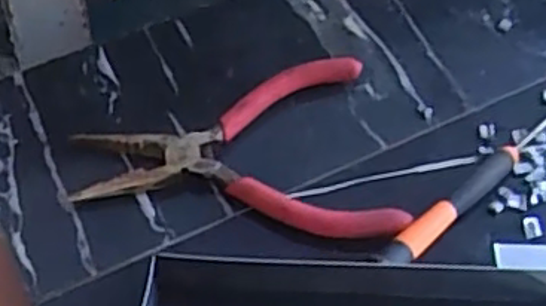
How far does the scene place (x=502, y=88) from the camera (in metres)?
0.43

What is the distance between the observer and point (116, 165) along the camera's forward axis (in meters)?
0.39

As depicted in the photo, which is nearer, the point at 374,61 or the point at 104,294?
the point at 104,294

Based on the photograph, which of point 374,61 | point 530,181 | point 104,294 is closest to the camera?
point 104,294

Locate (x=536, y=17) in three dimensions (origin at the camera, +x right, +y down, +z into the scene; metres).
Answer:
(0.144, -0.075, 0.464)

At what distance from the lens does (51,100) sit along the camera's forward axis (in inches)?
16.27

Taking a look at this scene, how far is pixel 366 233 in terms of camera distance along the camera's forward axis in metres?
0.37

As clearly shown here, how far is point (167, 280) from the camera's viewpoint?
1.137 feet

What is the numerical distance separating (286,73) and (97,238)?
0.402 ft

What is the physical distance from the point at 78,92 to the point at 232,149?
0.284 ft

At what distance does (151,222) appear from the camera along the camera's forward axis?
375 mm

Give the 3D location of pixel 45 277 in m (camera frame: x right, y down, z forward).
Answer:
(-0.098, 0.054, 0.359)

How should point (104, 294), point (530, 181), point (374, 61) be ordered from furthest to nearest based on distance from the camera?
point (374, 61), point (530, 181), point (104, 294)

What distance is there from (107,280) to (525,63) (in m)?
0.24

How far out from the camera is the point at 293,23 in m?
0.45

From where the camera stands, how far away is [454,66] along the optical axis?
0.44m

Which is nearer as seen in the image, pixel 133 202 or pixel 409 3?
pixel 133 202

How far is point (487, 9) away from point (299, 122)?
13.4cm

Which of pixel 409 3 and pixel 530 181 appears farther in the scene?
pixel 409 3

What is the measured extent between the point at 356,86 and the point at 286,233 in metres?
0.10

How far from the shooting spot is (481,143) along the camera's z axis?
407 millimetres

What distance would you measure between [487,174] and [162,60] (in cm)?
17.1

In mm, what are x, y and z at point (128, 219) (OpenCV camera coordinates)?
(-65, 30, 377)
